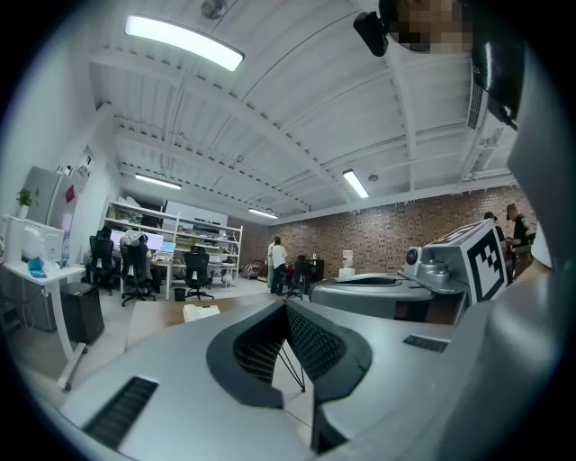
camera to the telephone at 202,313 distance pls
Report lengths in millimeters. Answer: Maybe 467 millimeters.
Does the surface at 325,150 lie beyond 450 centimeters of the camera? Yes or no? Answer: no
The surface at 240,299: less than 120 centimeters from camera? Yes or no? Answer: yes
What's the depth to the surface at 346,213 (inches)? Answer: Depth: 145.6 inches.
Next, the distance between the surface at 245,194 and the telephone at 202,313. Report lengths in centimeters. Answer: Approximately 396.5 centimeters.
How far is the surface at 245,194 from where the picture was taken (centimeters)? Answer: The depth is 404.9 centimeters.
